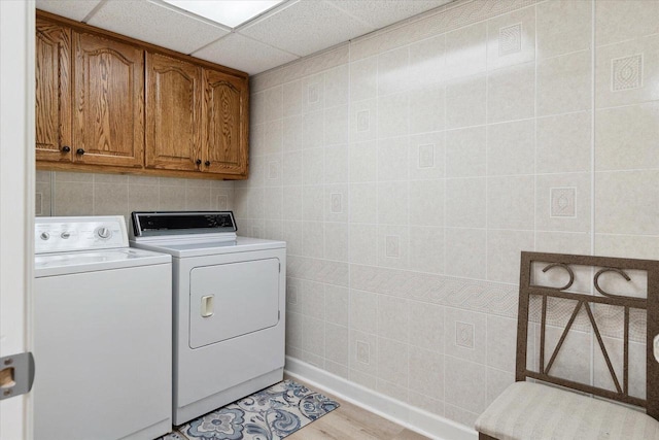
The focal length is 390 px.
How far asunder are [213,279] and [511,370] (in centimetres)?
158

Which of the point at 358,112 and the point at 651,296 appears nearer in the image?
the point at 651,296

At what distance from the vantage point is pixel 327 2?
1.92 meters

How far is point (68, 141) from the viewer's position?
2.10m

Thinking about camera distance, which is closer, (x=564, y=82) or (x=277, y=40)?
(x=564, y=82)

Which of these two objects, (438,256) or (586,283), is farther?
(438,256)

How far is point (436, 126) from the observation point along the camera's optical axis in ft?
6.57

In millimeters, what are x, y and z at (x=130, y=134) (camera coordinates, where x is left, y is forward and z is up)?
(1184, 2334, 508)

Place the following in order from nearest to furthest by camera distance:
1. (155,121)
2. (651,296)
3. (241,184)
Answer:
(651,296)
(155,121)
(241,184)

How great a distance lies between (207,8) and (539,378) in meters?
2.28

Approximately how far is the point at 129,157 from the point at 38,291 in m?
0.99

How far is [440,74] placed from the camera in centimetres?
199

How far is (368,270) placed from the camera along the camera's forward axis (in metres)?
2.31

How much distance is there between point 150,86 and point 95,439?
1918 millimetres

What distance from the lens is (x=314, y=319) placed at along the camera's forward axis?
8.63ft

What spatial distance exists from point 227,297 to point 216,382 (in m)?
0.48

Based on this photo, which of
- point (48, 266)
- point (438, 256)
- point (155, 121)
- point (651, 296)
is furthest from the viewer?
point (155, 121)

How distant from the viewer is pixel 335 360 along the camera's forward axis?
2500 millimetres

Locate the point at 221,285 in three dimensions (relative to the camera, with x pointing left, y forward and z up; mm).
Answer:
(619, 2260, -379)

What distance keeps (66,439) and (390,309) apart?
1623 millimetres

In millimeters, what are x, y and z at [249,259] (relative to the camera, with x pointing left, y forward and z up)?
(490, 2414, -240)

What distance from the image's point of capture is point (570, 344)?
1.61 metres

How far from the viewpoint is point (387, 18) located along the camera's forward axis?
2.08m
